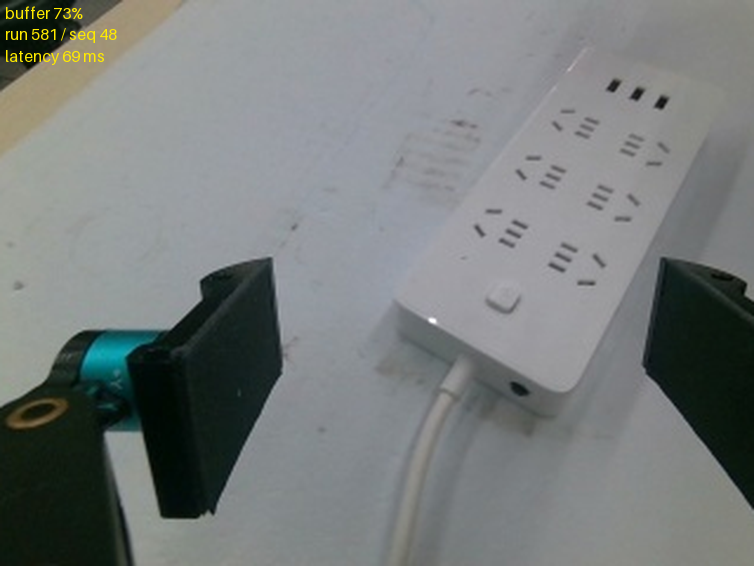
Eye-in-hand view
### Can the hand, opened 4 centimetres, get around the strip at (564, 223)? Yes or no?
No.

